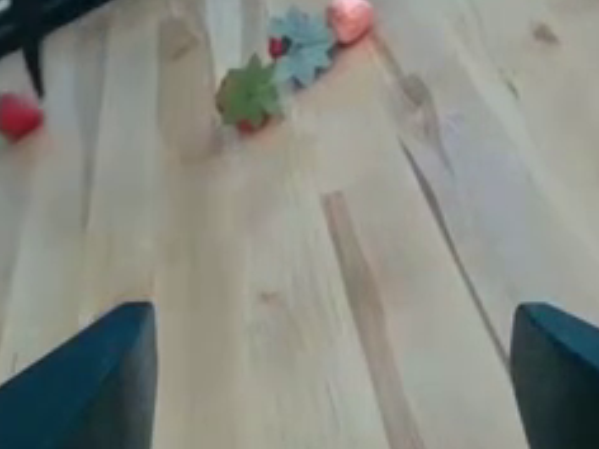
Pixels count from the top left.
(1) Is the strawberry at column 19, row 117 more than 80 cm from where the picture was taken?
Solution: No.
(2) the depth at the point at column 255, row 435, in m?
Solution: Approximately 0.295 m.
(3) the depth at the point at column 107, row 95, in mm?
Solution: About 577 mm from the camera.
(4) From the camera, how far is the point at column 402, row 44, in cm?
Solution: The camera is 44.9 cm from the point at column 402, row 44.
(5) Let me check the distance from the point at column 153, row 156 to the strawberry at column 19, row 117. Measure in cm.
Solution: Roughly 16.4 cm in a straight line.
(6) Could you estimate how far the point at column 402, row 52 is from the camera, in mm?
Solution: Estimated at 442 mm.
